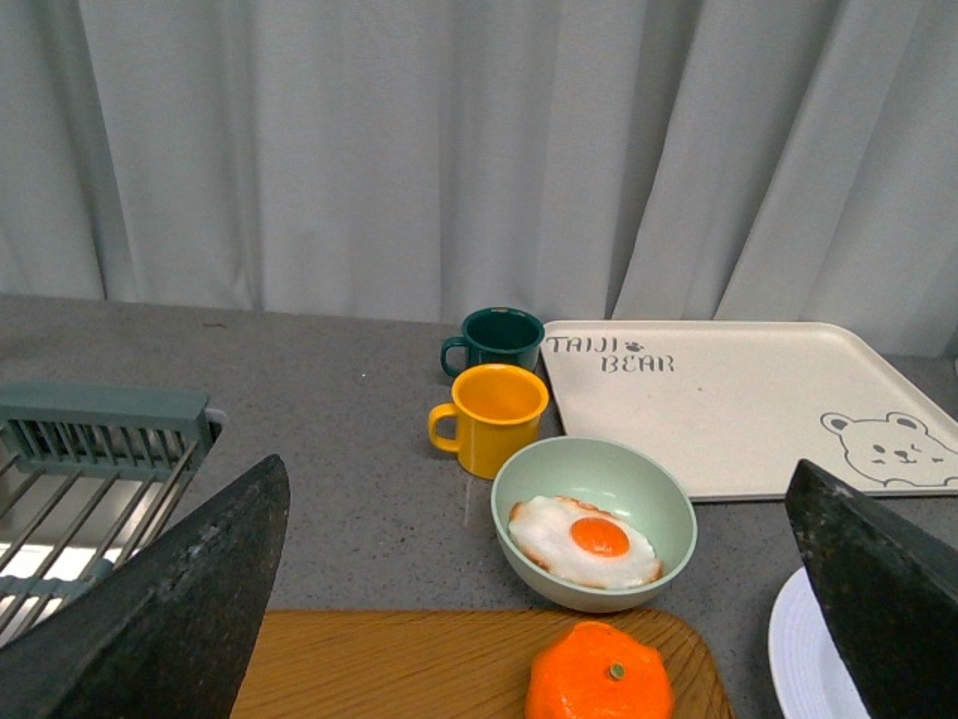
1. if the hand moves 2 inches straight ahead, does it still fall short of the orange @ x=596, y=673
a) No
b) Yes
b
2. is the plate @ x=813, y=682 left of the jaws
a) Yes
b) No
b
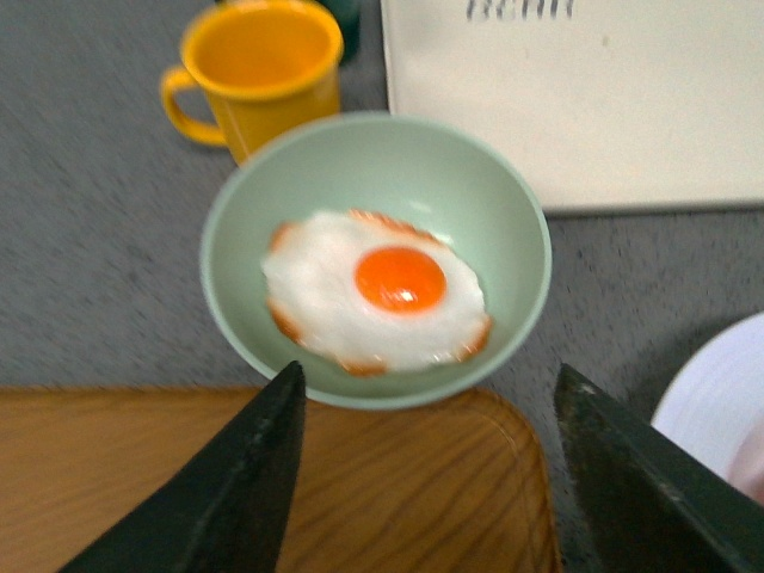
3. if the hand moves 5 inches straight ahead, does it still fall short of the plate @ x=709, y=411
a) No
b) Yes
a
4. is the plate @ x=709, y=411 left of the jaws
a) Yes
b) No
b
